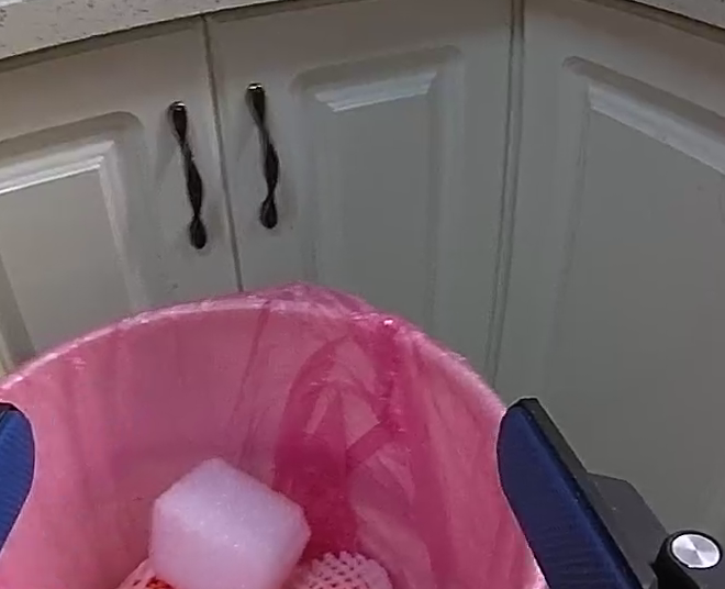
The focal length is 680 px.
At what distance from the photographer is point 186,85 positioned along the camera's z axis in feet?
1.606

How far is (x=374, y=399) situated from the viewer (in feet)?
1.031

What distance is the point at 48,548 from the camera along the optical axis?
295 mm

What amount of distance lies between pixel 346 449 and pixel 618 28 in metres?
0.393

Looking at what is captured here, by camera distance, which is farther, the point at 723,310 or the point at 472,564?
the point at 723,310

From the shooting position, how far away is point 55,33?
395 mm

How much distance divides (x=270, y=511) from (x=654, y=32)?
1.411 ft

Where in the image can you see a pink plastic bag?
(486,420)

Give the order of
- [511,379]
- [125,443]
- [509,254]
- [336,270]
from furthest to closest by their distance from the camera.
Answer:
[511,379], [509,254], [336,270], [125,443]

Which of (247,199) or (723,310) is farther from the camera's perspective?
(247,199)

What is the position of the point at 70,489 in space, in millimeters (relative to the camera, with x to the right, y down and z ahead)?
(-144, 102, 311)

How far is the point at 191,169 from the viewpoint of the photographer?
51.7 centimetres

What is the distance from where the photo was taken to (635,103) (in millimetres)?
514

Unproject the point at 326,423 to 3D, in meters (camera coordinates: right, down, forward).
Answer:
(-0.017, 0.066, 0.340)

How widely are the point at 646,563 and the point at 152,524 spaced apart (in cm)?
30.0

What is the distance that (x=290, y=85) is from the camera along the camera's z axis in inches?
20.99

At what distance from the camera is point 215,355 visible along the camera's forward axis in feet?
1.059

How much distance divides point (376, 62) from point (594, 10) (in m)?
0.196
